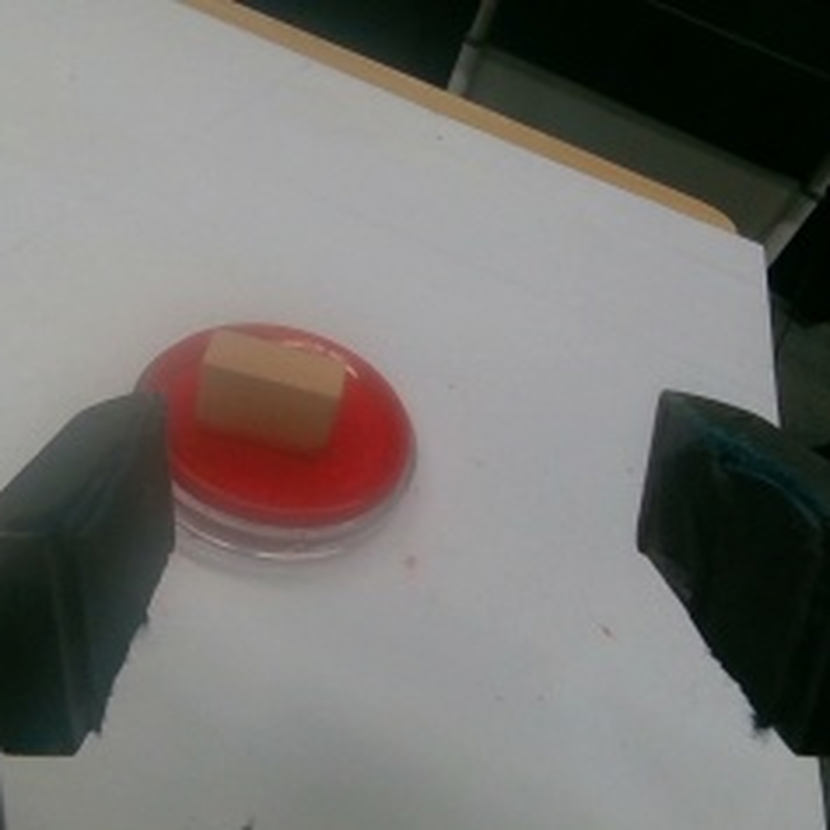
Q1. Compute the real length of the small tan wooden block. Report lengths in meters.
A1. 0.035

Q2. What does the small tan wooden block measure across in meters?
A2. 0.024

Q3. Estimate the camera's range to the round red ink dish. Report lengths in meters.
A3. 0.188

